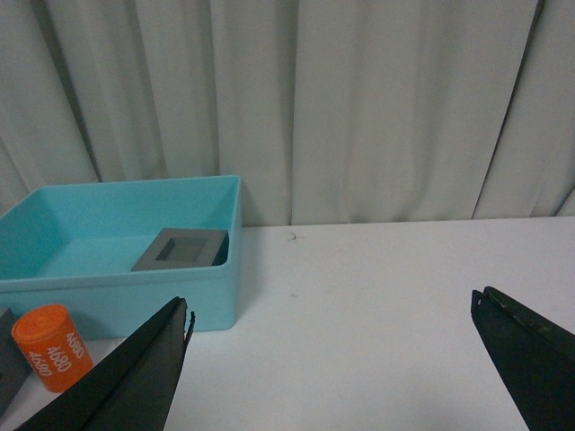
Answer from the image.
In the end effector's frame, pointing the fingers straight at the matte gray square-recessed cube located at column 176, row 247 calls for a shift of 15.2 centimetres left and 19.0 centimetres down.
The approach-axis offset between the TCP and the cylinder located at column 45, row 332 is 15.6 centimetres.
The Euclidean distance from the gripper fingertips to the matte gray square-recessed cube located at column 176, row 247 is 38.7 centimetres.
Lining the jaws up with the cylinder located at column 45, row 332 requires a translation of 23.4 centimetres left and 18.6 centimetres down.
